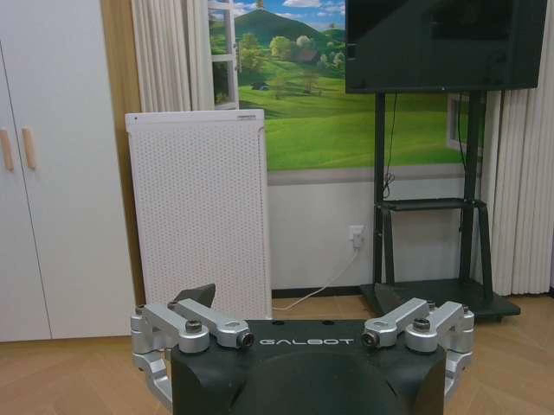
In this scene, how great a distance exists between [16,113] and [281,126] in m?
1.20

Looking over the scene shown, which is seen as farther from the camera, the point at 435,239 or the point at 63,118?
the point at 435,239

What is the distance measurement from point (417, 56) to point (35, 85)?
1.66m

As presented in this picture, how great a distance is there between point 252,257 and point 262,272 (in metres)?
0.09

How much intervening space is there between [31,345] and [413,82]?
7.320ft

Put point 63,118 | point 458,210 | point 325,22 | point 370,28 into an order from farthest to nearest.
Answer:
point 458,210
point 325,22
point 370,28
point 63,118

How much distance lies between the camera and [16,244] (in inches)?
57.63

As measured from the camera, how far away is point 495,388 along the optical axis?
1271 millimetres

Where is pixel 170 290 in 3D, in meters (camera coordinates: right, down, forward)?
(-0.474, 0.342, 1.501)

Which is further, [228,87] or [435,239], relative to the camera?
[435,239]

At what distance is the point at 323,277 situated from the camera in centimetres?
207.6

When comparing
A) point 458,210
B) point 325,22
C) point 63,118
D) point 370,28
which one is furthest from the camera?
point 458,210

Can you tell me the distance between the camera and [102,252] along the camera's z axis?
148.4cm

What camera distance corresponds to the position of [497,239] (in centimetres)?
189.9

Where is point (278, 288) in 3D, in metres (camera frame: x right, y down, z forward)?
(0.002, 0.457, 2.080)

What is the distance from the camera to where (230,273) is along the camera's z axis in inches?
58.89

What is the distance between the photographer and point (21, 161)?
1394 mm

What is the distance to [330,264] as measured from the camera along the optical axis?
6.764 feet

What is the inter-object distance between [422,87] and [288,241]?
1.07 metres

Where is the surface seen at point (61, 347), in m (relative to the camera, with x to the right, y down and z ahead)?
(-1.028, 0.643, 1.616)

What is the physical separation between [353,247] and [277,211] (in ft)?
1.66

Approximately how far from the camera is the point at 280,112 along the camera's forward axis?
1.88 meters
